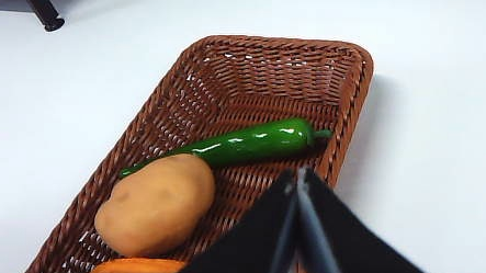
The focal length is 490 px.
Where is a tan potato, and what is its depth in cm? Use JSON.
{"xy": [154, 208], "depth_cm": 35.5}
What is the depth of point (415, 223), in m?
0.382
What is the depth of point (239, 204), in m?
0.407
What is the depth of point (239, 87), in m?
0.501
